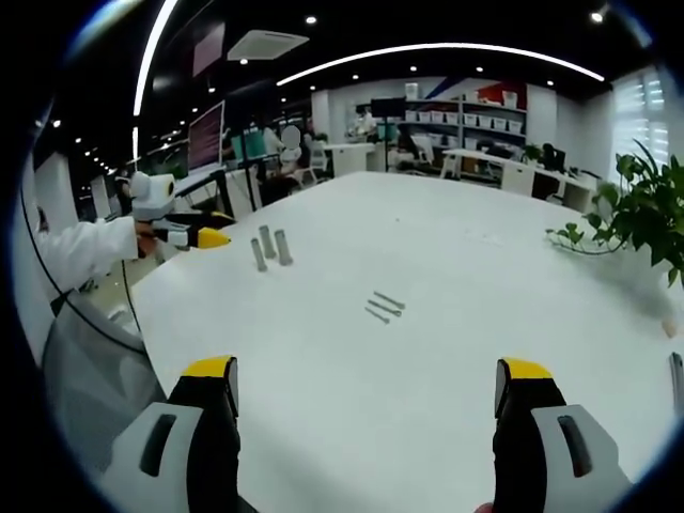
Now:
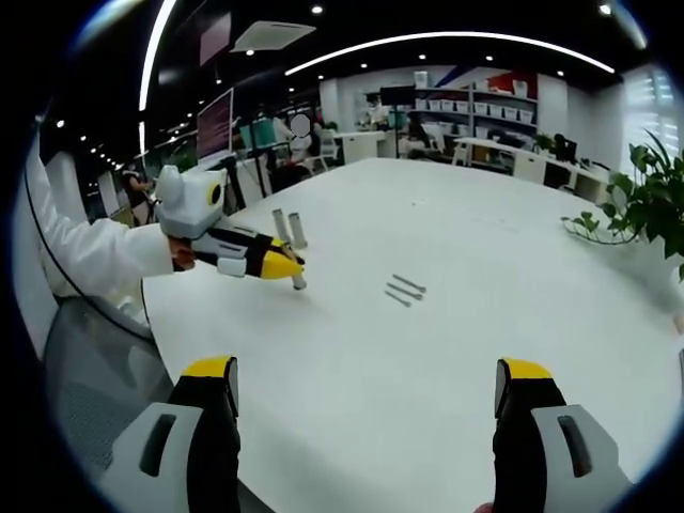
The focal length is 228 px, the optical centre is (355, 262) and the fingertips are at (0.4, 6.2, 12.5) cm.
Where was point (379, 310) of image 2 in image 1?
[360, 327]
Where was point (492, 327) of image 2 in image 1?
[472, 341]
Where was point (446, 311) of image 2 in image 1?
[425, 327]
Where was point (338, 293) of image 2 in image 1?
[320, 309]
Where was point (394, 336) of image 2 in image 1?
[374, 351]
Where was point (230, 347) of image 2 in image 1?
[224, 351]
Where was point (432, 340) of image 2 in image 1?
[411, 355]
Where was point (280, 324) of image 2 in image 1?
[265, 337]
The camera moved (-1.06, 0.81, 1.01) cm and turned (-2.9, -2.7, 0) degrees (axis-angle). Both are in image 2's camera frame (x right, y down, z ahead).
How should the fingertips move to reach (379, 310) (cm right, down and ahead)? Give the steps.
Same point in image 1: (360, 327)
Lens distortion: small
Without the rotation = (360, 327) rotated by (2.9, 2.7, 0) degrees = (371, 315)
Parallax in x = 371 − 379 = -8 px, too small to triangulate
Depth ≈ 26.8 cm
Right of the camera ≈ 2.9 cm
Down from the camera ≈ 5.8 cm
From the fingertips = (right, down, depth) − fingertips = (2.9, 5.8, 26.8) − (0.4, 6.2, 12.5) = (2.5, -0.4, 14.3) cm
Between the fingers? no
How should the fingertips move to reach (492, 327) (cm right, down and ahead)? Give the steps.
Same point in image 1: (472, 341)
Lens distortion: too large to triangulate
Depth ≈ 22.3 cm
Right of the camera ≈ 15.8 cm
Down from the camera ≈ 7.5 cm
From the fingertips = (right, down, depth) − fingertips = (15.8, 7.5, 22.3) − (0.4, 6.2, 12.5) = (15.4, 1.3, 9.8) cm
Between the fingers? no
